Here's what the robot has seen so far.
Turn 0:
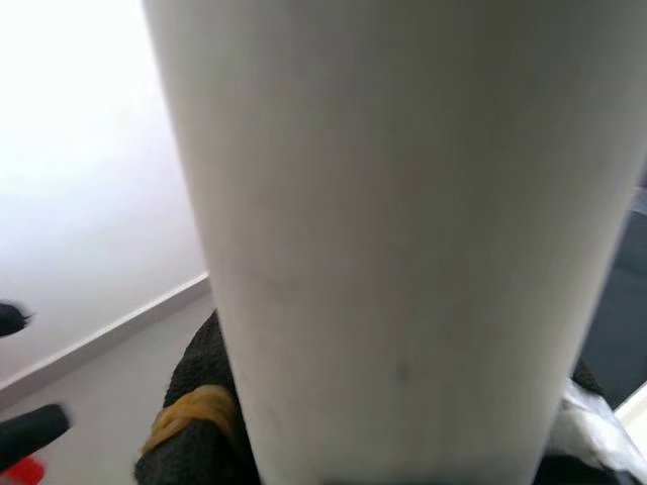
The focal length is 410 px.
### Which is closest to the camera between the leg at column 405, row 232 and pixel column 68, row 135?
It's the leg at column 405, row 232.

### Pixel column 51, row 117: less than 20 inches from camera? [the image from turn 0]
No

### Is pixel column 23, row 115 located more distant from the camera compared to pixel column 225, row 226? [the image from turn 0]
Yes

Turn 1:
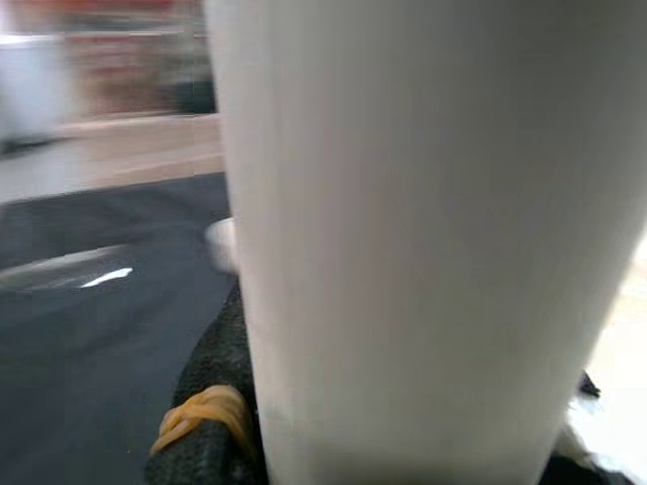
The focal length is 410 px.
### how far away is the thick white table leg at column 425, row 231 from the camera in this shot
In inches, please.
Maybe 2 inches.

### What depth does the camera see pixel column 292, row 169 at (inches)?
Maybe 2 inches.

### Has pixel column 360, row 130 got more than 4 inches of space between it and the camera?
No

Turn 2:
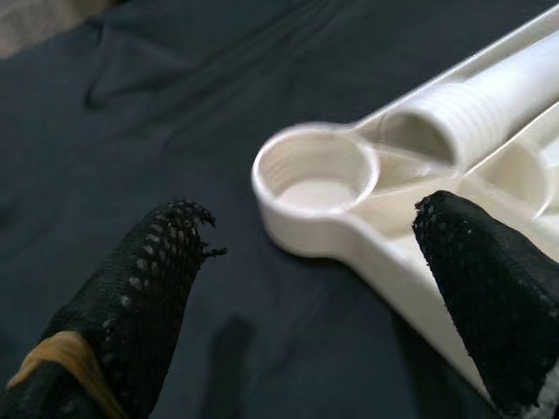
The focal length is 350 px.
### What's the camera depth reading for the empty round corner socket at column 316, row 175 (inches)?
That's 7 inches.

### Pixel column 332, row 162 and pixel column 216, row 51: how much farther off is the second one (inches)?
About 4 inches.

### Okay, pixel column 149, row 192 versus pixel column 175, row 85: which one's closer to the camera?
Pixel column 149, row 192 is closer.

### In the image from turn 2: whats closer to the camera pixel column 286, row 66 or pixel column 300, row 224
Pixel column 300, row 224 is the nearer one.

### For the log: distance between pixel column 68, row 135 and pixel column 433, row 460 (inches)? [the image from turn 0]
About 44 inches.

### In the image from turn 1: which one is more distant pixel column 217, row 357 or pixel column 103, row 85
It's pixel column 103, row 85.

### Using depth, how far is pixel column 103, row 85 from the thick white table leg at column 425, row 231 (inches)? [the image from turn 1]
40 inches or so.

